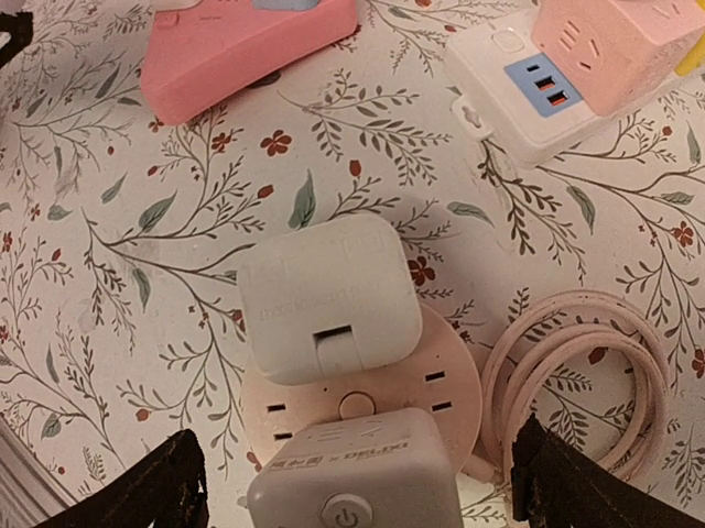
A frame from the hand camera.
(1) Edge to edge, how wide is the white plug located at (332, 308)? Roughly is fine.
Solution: The white plug located at (332, 308) has a width of 6 cm.
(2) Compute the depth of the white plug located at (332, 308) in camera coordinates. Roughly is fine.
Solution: The camera sees the white plug located at (332, 308) at a depth of 13 cm.
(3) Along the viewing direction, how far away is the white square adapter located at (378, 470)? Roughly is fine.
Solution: The depth of the white square adapter located at (378, 470) is 8 cm.
